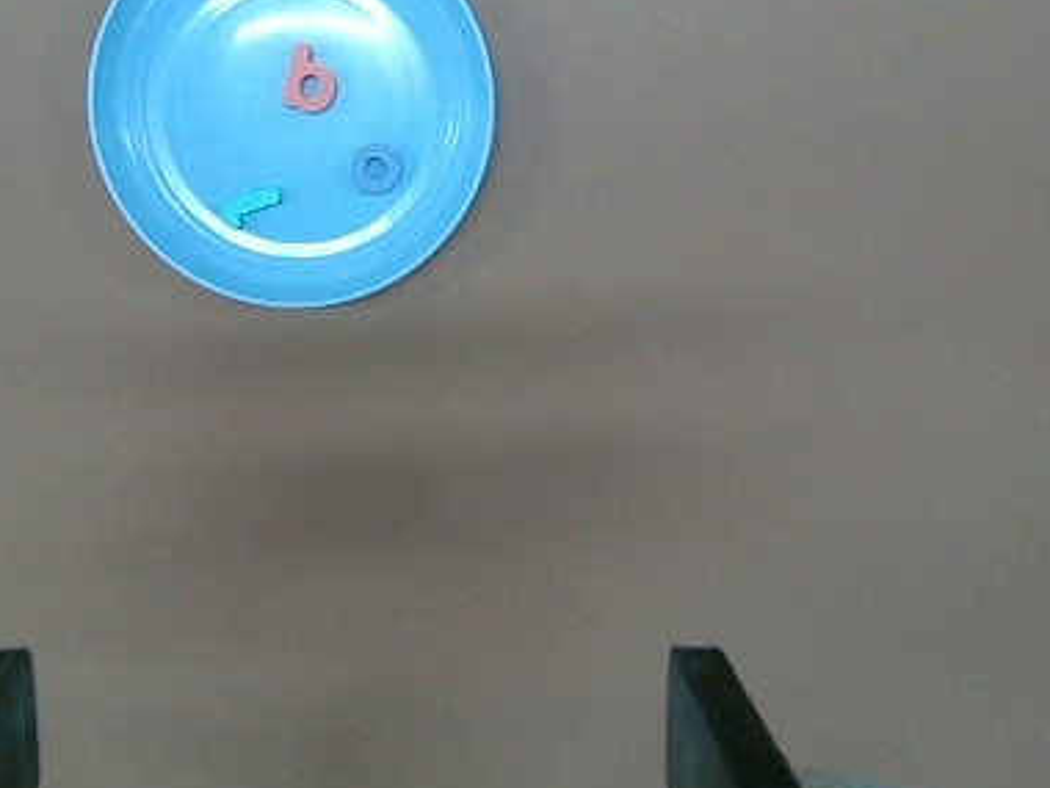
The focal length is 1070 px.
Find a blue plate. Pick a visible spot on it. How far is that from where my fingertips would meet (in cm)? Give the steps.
Where the fingertips would meet: pixel (355, 671), depth ≈ 16.4 cm
Blue plate: pixel (288, 67), depth ≈ 53.3 cm
Ahead = object depth − fingertip depth = 53.3 − 16.4 = 36.9 cm
Right of the fingertips ≈ -5.7 cm
Down from the fingertips ≈ -16.1 cm
Total distance = √(ahead² + right² + down²) = √(36.9² + (-5.7)² + (-16.1)²) = 40.7 cm
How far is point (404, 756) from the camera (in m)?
0.600
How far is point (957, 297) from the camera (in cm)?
55.7
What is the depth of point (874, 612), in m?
0.585
